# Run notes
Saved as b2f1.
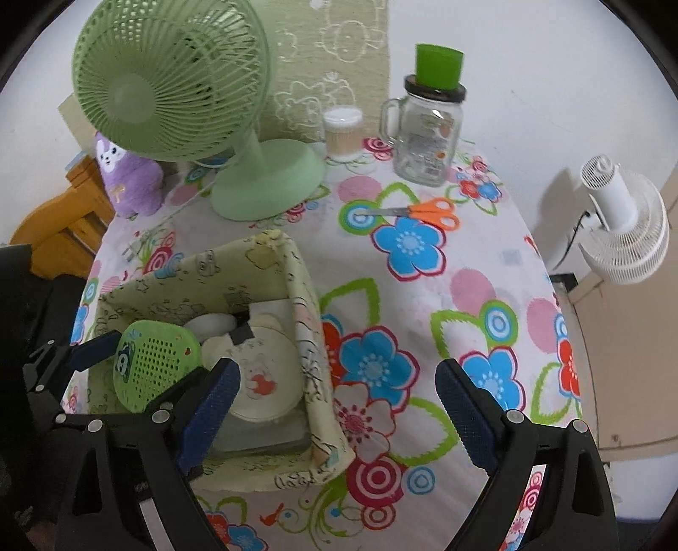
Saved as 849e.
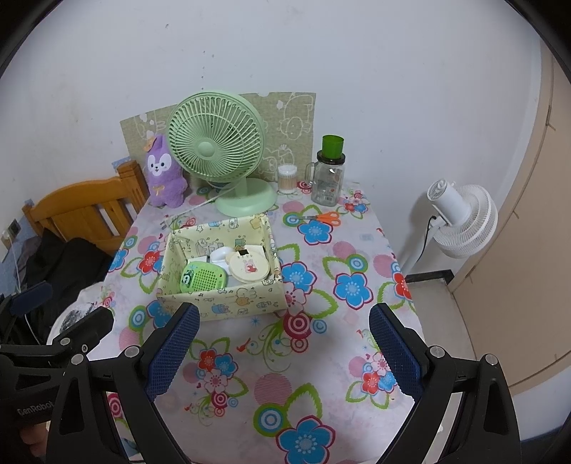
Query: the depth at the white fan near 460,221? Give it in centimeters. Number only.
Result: 57
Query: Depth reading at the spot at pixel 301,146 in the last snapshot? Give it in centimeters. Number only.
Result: 61
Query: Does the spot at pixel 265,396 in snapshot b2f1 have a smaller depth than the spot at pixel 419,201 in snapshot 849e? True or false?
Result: True
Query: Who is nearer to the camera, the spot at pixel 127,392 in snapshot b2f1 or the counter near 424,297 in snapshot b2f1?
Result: spot at pixel 127,392 in snapshot b2f1
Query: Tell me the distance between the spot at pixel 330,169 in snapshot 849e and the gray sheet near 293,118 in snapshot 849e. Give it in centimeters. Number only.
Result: 19
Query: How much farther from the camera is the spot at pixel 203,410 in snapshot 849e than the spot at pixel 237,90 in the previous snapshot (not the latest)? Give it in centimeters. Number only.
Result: 11
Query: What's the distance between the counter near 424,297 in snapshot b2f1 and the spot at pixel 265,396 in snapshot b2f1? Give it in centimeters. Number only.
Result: 17
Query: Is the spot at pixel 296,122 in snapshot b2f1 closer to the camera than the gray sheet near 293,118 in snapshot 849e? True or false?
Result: True
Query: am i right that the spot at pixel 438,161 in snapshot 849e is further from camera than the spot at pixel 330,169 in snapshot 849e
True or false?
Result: True
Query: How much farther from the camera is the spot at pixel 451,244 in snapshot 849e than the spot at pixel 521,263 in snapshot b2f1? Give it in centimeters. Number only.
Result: 33
